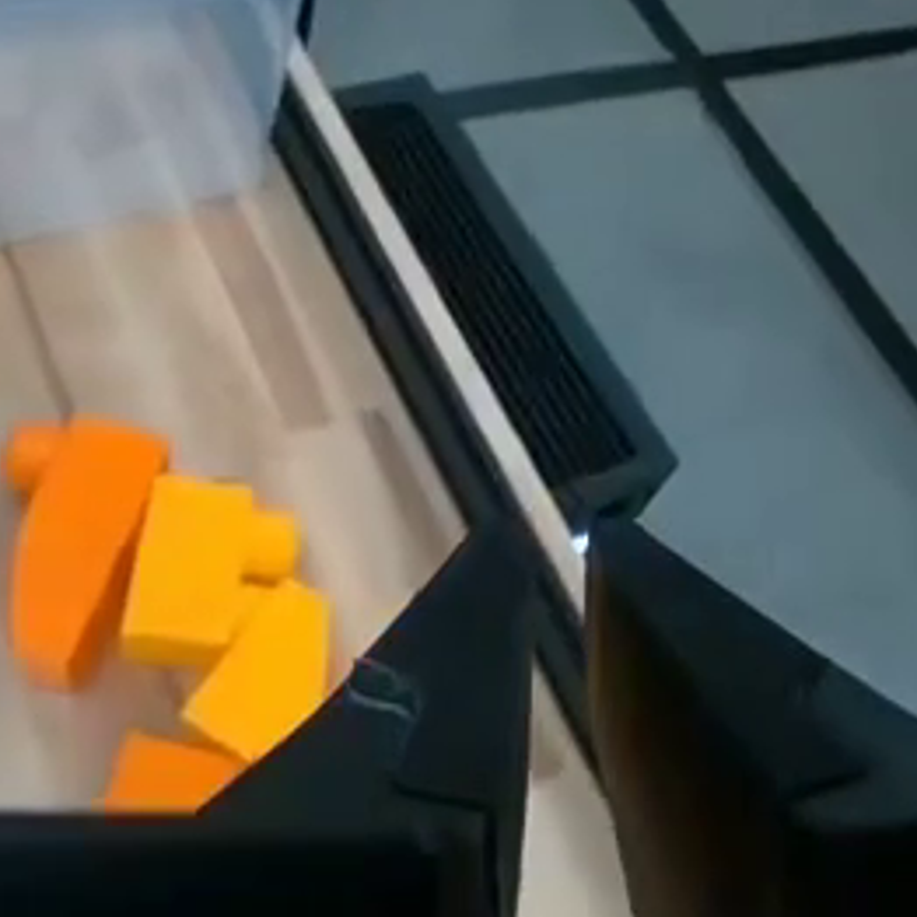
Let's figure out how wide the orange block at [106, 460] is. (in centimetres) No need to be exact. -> 4
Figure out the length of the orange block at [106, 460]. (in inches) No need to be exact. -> 4
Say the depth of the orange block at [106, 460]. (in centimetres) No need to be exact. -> 43
